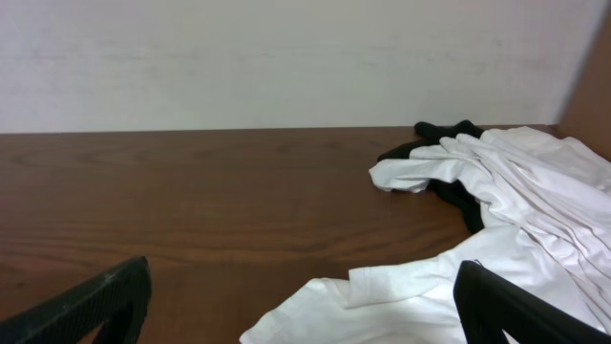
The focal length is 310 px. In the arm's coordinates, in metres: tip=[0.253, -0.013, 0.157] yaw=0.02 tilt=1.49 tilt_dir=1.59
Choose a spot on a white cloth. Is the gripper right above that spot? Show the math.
White cloth: pixel (536, 177)
Spot straight below the gripper: below the picture
Offset right in the picture ≈ 0.275 m
Offset up in the picture ≈ 0.256 m
Picture right, in the arm's axes = (cos(yaw), sin(yaw)) = (cos(0.02), sin(0.02)) = (1.000, 0.020)
Picture up, in the arm's axes = (-sin(yaw), cos(yaw)) = (-0.020, 1.000)
Move = offset right · picture right + offset up · picture up = 0.275 · (1.000, 0.020) + 0.256 · (-0.020, 1.000) = (0.270, 0.262) m
New position = tip + move = (0.253, -0.013) + (0.270, 0.262) = (0.523, 0.249) m
Distance to move = √(0.270² + 0.262²) = 0.376 m
Lined up (within 0.02 m)? 0.376 ≥ 0.02, so no
